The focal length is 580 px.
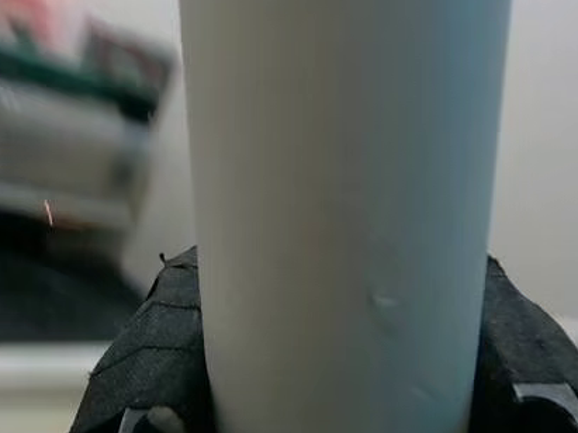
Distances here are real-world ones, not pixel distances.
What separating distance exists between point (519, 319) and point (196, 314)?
39 mm

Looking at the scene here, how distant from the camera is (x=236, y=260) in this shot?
2.28 inches

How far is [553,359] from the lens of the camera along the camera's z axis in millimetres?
63

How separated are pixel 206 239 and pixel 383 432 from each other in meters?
0.027

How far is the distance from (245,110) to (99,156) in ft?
2.798

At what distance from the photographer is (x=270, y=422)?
0.061m

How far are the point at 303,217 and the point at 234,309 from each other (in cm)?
1.3

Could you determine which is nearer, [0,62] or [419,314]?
[419,314]

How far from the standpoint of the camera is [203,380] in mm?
65

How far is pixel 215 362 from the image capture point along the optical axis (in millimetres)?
64

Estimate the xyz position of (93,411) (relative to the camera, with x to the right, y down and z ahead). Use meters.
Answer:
(-0.021, 0.021, 0.061)

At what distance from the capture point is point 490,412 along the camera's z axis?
0.207 feet

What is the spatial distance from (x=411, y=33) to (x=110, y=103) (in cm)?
91.4

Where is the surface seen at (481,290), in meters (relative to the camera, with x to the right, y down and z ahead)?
(0.021, 0.008, 0.063)

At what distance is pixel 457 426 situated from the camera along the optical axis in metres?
0.065

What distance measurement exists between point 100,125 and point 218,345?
2.799 feet

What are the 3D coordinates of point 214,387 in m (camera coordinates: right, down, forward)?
(-0.008, 0.019, 0.065)

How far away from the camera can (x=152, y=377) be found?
0.206 feet

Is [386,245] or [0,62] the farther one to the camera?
[0,62]

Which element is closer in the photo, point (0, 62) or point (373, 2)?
point (373, 2)

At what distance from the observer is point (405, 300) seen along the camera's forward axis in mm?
57
